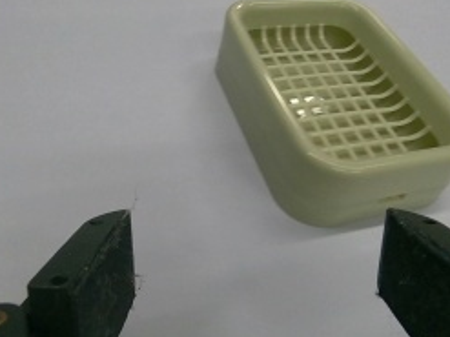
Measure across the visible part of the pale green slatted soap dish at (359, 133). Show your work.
Physical size ≈ 9.1 cm
Edges: (248, 142), (420, 63)
Size in the image = √((420 − 248)² + (142 − 63)²) = 189 px
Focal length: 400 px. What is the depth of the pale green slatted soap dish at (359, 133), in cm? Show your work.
Distance = focal length × physical size ÷ size in the image = 400 × 9.1 ÷ 189 = 19.3 cm
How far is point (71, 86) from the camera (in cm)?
19.7
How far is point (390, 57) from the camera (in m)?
0.20
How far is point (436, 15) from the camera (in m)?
0.29
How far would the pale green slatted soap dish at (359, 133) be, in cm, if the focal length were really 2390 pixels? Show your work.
Distance = focal length × physical size ÷ size in the image = 2390 × 9.1 ÷ 189 = 115.1 cm
